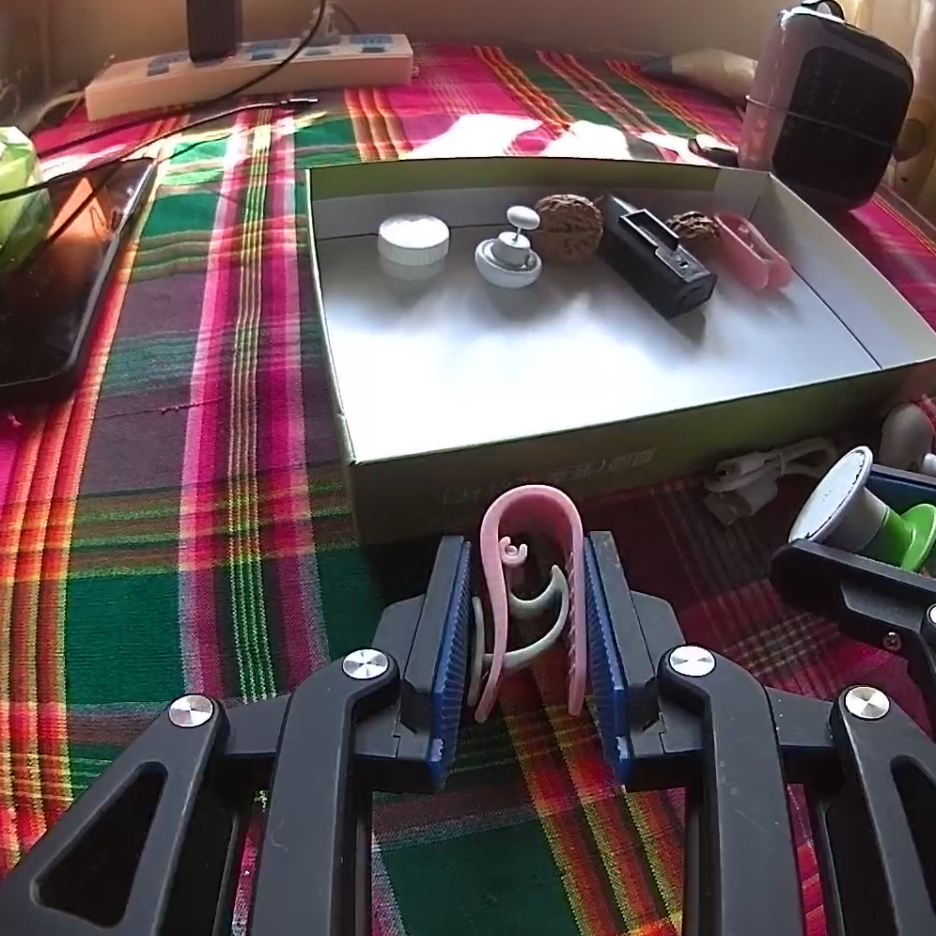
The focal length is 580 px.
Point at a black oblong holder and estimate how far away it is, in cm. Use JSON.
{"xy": [657, 255], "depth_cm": 22.7}
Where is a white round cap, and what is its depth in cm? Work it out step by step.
Location: (413, 240)
Endpoints: (378, 240), (448, 240)
Span in pixels = 448 - 378 = 70 px
Physical span ≈ 2.6 cm
Distance = focal length * physical span / span in pixels = 580 * 2.6 / 70 = 21.5 cm
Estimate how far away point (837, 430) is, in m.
0.194
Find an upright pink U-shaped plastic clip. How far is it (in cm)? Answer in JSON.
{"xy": [531, 573], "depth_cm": 12.6}
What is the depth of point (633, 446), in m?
0.148
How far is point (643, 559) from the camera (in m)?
0.157
